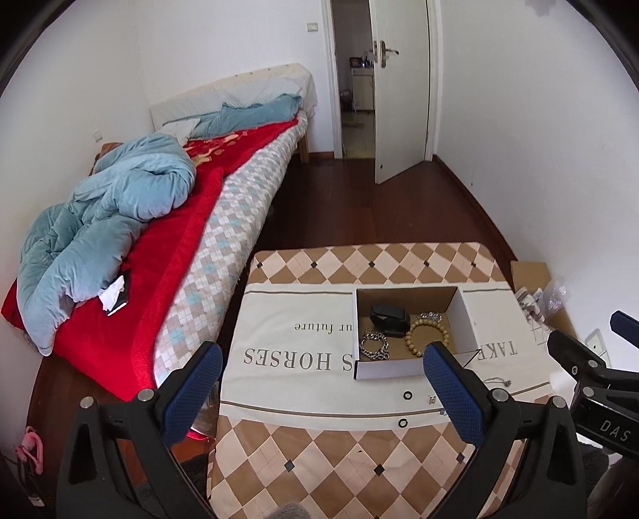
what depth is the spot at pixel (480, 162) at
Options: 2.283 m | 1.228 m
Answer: 1.228 m
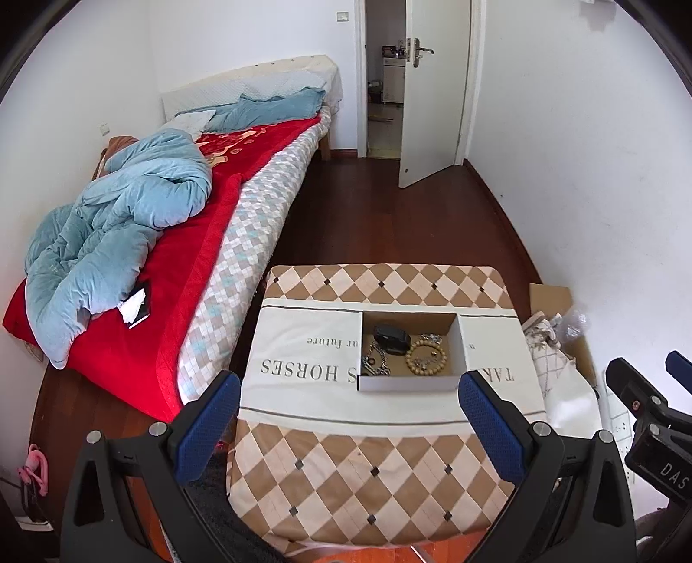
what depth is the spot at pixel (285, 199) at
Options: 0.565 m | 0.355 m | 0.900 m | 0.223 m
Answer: 0.900 m
